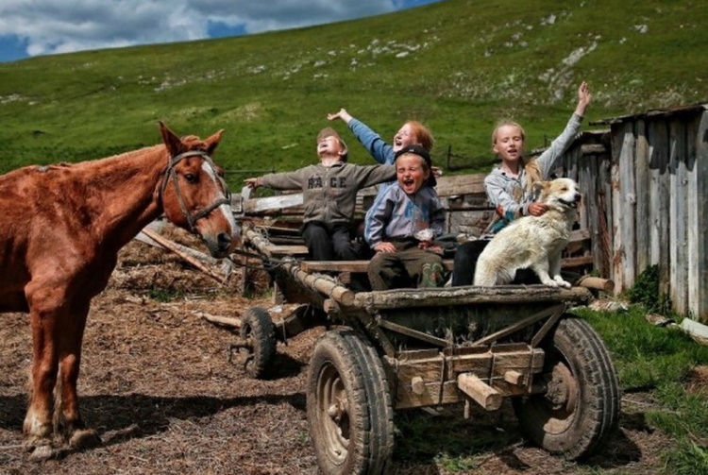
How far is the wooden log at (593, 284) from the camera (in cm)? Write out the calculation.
Edges: (578, 280), (614, 287)
Real span ≈ 24.7 cm
Apparent span = √((614 − 578)² + (287 − 280)²) = 37 px
Focal length ≈ 680 px
Distance = focal length × real span / apparent span = 680 × 24.7 / 37 = 453.9 cm
